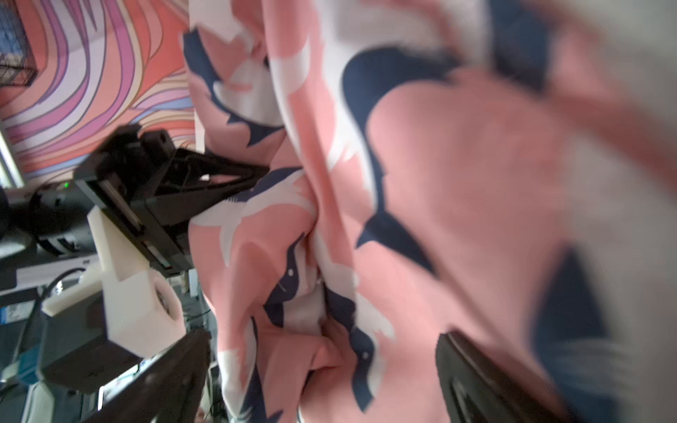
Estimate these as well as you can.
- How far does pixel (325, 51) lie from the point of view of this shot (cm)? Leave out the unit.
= 9.5
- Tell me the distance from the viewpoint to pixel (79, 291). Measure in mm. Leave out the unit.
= 110
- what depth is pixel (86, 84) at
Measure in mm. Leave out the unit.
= 515
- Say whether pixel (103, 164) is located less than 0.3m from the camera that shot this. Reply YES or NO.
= YES
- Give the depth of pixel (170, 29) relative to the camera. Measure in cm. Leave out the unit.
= 53.4
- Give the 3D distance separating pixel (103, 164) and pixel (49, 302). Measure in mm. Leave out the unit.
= 77
